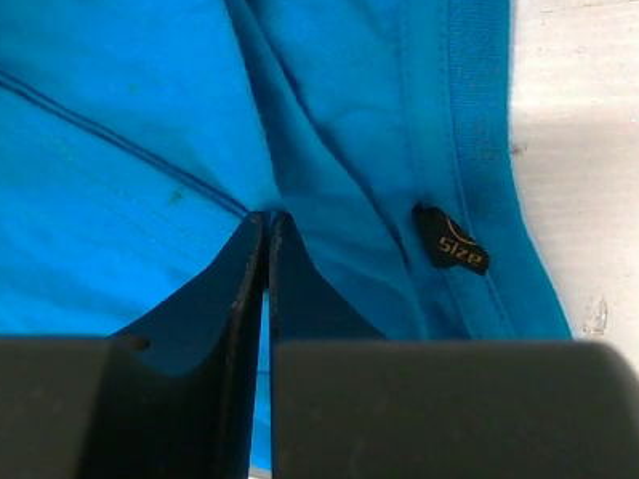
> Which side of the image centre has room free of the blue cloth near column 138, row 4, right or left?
right
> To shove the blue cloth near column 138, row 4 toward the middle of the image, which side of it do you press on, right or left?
left
